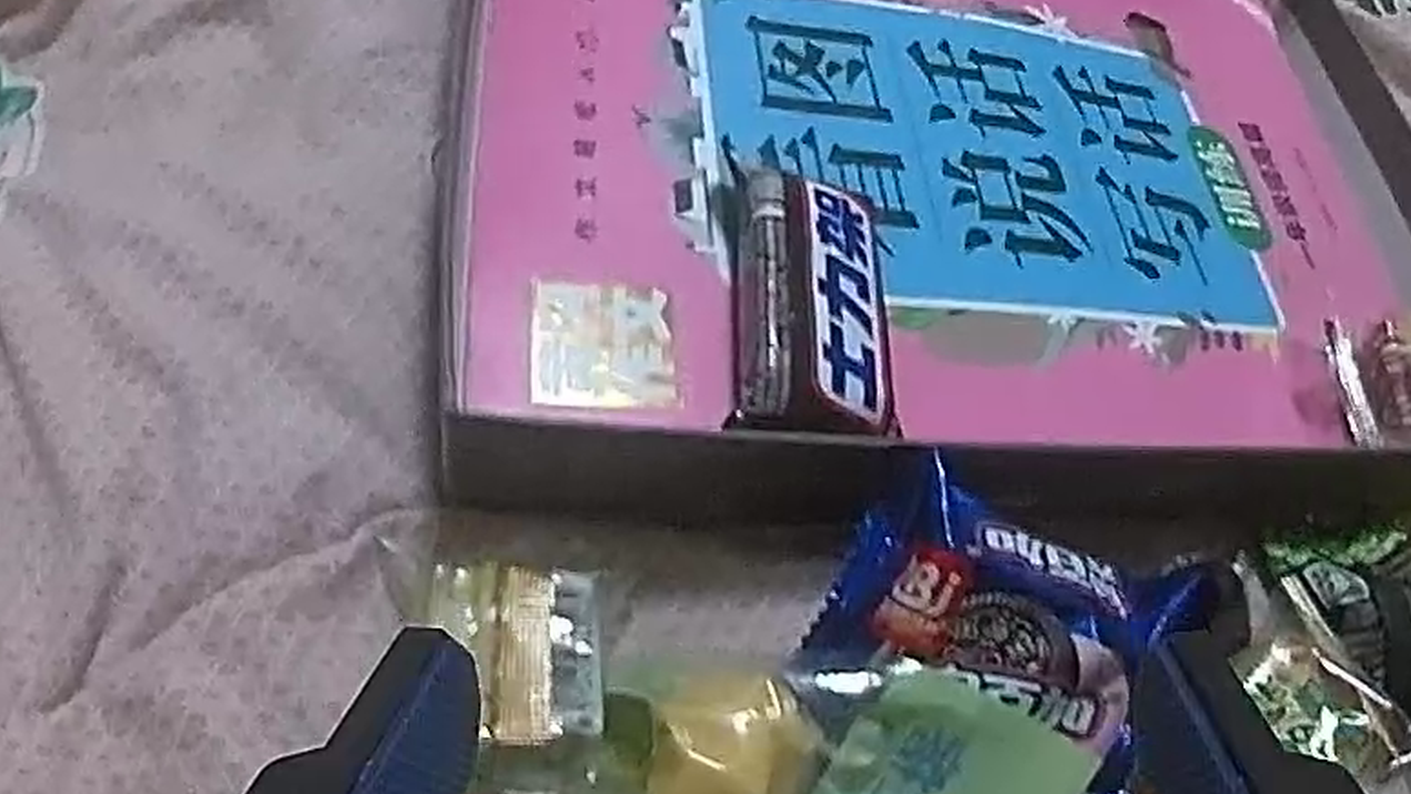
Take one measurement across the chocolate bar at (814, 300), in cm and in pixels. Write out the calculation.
True size ≈ 3.3 cm
Endpoints: (731, 305), (883, 297)
Size in the image = √((883 - 731)² + (305 - 297)²) = 152 px
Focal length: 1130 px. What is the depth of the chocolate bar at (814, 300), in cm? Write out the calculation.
Depth = focal length × true size / size in the image = 1130 × 3.3 / 152 = 24.5 cm
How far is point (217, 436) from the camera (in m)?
0.188
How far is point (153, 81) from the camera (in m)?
0.238
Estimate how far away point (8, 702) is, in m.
0.152
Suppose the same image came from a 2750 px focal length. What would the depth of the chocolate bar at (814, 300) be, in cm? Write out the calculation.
Depth = focal length × true size / size in the image = 2750 × 3.3 / 152 = 59.7 cm
